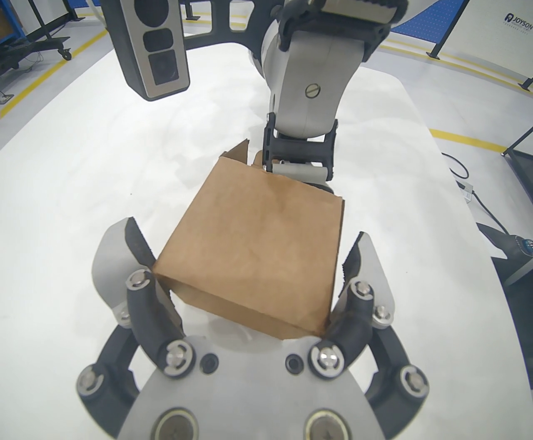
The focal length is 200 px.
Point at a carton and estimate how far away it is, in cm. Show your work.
Pixel: (259, 250)
Edge pixels: (181, 219), (333, 277)
Size in the image = √((333 − 181)² + (277 − 219)²) = 163 px
Physical size ≈ 8.2 cm
Depth = focal length × physical size ÷ size in the image = 200 × 8.2 ÷ 163 = 10.1 cm
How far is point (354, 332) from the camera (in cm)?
6.6
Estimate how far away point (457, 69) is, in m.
2.043
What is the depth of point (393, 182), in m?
0.248
